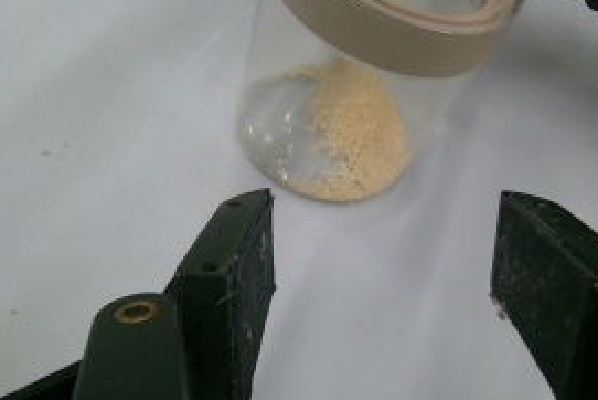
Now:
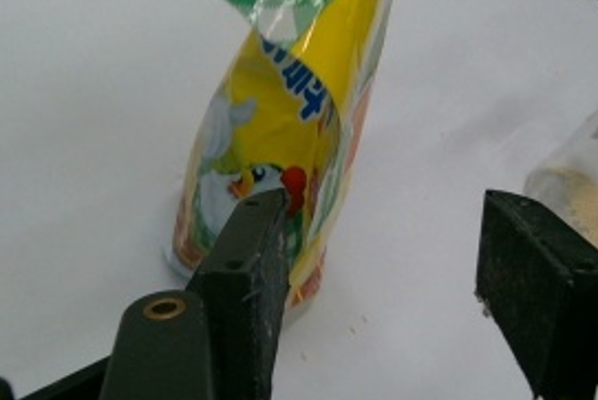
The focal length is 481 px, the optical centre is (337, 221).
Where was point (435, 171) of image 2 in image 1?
[36, 238]
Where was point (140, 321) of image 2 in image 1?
on the gripper
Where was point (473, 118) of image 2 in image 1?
[116, 94]
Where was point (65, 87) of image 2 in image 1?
out of view
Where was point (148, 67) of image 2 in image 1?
out of view
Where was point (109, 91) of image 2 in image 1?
out of view
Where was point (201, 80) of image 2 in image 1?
out of view
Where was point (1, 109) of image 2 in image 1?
out of view
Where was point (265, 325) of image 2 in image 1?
on the gripper
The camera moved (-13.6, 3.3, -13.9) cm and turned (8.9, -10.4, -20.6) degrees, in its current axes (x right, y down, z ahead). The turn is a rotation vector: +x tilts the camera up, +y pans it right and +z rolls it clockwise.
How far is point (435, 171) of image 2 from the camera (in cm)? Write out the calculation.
In image 1: (36, 238)
Lens distortion: small
Without the rotation = (36, 238) rotated by (-8.9, 10.4, 20.6) degrees = (144, 224)
Parallax in x = 144 − 435 = -291 px
Pixels from centre = 144 − 337 = -193 px
Depth = (focal length × move right − pixels from centre × move ahead) / parallax = (481 × (-13.6) − (-193) × (-13.9)) / (-291) = (-6541.6 − 2682.7) / (-291) = -9224.3 / (-291) = 31.7 cm
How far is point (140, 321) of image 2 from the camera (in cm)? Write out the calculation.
In image 1: it moves with the camera, so can't triangulate
Depth ≈ 6.9 cm
